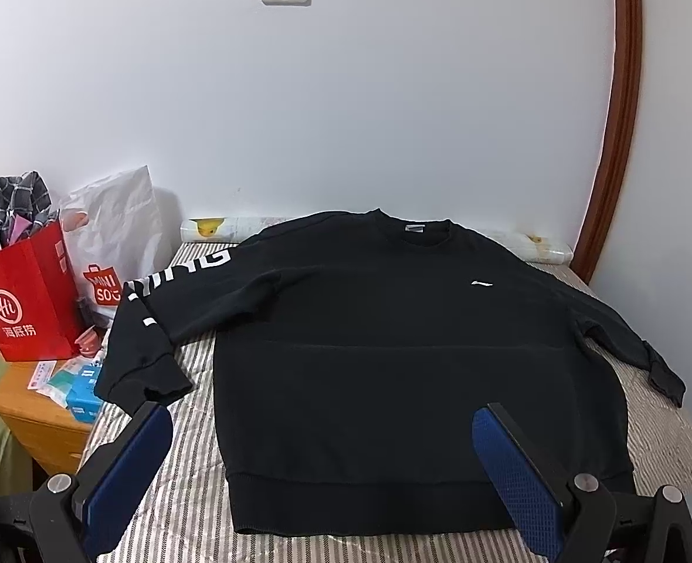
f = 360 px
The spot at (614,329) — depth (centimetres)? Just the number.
55.7
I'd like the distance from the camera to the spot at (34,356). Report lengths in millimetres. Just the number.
534
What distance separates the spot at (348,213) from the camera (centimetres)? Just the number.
74.2
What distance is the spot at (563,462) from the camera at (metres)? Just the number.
0.315
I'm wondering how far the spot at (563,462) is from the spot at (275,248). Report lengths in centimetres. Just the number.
56.0
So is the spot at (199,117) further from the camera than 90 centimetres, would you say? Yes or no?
no
